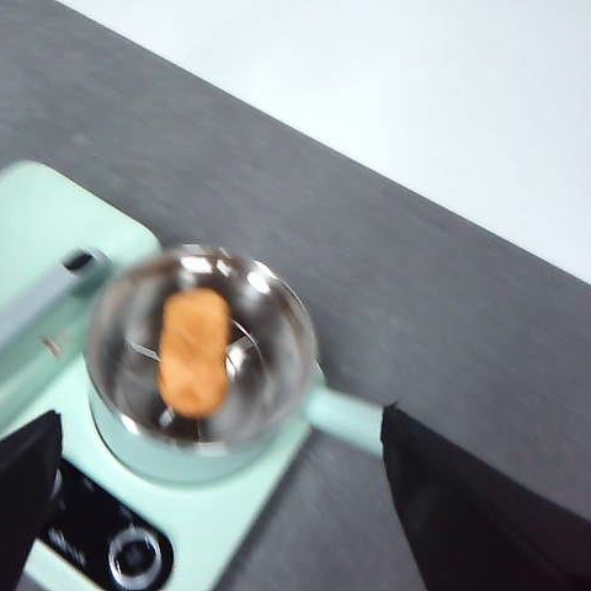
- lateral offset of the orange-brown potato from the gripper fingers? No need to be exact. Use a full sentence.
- Measured left/right from the fingertips, the orange-brown potato sits 2 cm left.
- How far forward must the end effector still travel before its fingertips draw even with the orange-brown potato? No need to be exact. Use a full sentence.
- The forward distance from the fingertips along the gripper's axis to the orange-brown potato is 24 cm.
